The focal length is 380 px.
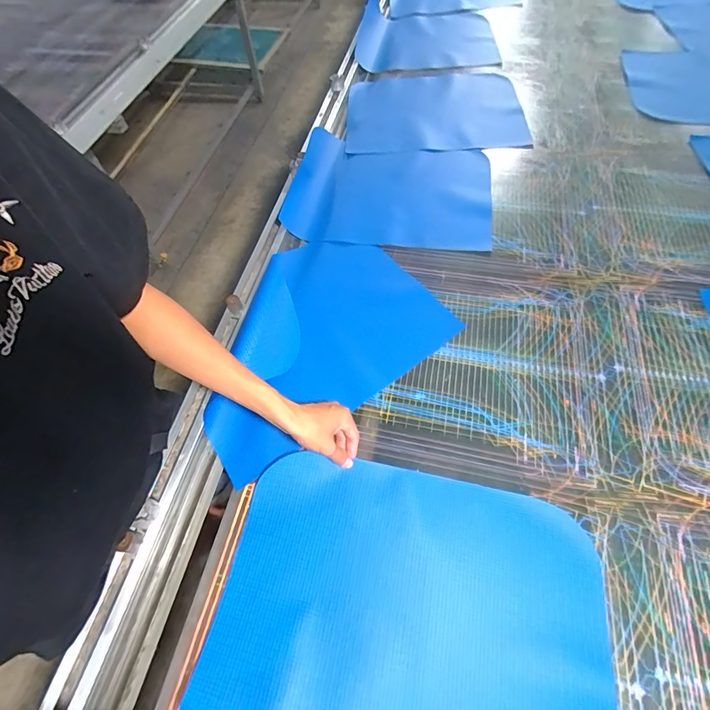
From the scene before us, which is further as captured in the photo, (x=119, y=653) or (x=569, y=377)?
(x=569, y=377)

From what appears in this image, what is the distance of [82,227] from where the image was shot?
0.290 m

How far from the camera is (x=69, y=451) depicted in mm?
323

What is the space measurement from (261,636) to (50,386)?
40.1 cm

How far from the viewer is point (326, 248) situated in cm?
82.6

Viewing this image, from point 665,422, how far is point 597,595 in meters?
0.281

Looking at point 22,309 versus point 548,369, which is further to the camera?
point 548,369

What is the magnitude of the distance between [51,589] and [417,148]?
1.070 m

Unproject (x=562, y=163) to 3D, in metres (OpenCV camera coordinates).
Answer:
(0.507, -0.467, 0.933)

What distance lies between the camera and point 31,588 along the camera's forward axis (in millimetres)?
331

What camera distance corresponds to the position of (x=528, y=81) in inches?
45.57

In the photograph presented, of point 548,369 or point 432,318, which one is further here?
point 432,318

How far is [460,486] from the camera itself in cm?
57.4

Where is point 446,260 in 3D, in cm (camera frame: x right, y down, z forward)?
(18.9, -19.6, 79.2)

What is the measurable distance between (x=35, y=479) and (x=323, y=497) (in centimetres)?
35.2

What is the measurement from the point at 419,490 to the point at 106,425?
41.3 cm

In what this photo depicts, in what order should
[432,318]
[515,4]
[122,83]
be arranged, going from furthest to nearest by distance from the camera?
[515,4]
[122,83]
[432,318]

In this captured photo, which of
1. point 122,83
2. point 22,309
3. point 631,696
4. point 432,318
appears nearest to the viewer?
point 22,309

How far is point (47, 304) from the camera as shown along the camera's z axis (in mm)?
289

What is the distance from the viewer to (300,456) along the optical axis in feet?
1.903

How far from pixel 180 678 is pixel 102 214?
54.9cm

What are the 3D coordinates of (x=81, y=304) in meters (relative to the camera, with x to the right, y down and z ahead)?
(-0.223, -0.041, 0.306)

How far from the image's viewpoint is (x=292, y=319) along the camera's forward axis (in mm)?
707
